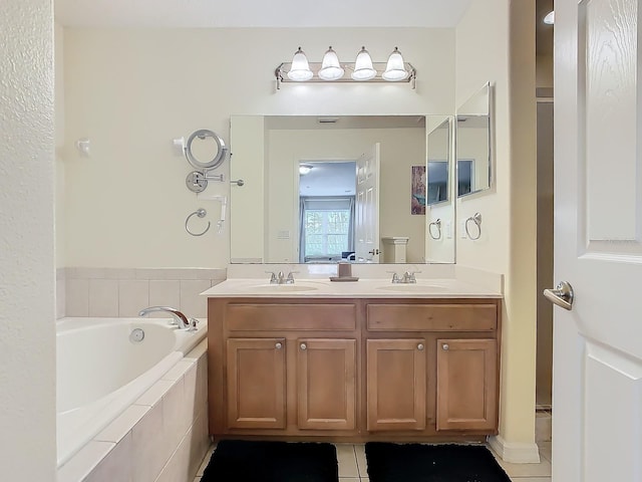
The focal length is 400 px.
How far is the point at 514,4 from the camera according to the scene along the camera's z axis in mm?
1936

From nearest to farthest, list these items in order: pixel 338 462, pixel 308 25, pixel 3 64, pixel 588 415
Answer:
1. pixel 3 64
2. pixel 588 415
3. pixel 338 462
4. pixel 308 25

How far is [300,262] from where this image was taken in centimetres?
260

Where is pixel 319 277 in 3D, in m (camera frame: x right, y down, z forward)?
(-0.01, 0.24, 2.60)

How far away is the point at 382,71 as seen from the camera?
258 centimetres

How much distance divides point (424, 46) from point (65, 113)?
7.71 feet

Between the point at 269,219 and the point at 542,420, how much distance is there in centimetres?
194

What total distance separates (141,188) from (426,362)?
2017mm

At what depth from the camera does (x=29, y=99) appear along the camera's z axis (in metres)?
0.66

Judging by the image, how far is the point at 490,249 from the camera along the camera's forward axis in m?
2.16

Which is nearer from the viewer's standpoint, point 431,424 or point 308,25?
point 431,424

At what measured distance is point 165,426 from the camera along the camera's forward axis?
1489 millimetres

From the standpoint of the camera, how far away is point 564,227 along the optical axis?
3.43 feet

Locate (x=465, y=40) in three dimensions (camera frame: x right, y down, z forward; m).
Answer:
(0.88, -1.21, 2.45)

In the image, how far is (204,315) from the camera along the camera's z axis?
8.55 feet

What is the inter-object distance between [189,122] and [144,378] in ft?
5.46

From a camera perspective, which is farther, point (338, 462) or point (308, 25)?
point (308, 25)

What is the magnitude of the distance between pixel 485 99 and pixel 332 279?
4.37 feet

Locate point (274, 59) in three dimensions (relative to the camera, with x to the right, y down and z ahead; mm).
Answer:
(-301, -1167, 2596)

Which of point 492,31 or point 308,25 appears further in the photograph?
point 308,25

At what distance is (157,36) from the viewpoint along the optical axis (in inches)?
102

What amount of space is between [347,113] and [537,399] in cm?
213

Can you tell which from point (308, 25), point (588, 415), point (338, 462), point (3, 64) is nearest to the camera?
point (3, 64)
